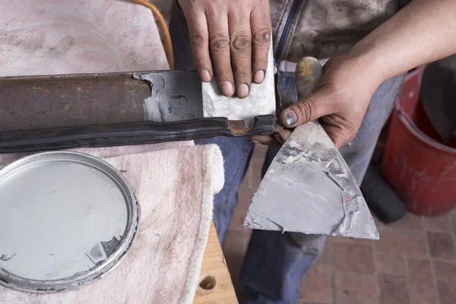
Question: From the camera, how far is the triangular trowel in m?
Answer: 0.810

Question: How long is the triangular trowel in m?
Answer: 0.210

